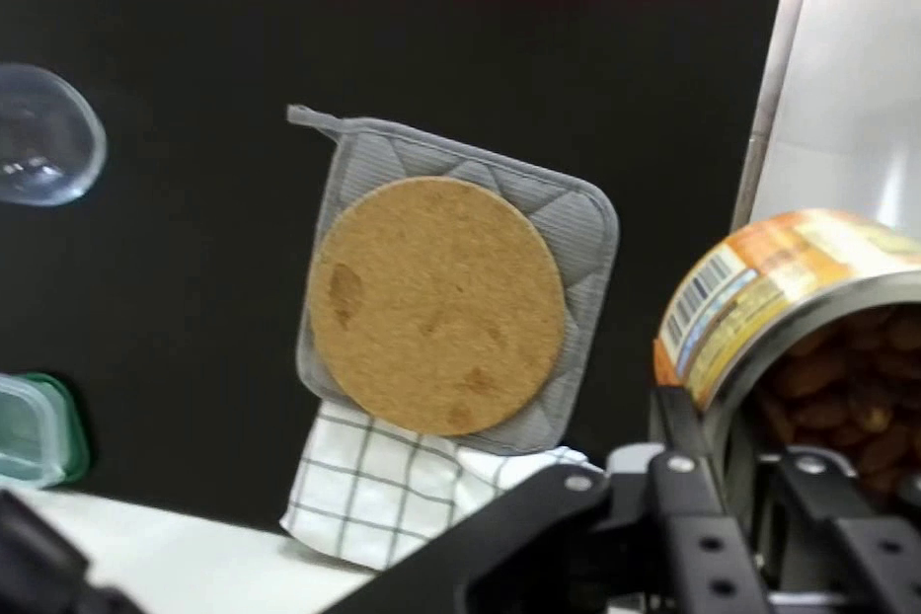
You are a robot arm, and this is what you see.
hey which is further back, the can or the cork The cork is deeper.
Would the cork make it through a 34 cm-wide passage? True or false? True.
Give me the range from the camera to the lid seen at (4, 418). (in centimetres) The lid seen at (4, 418) sits about 57.6 cm away.
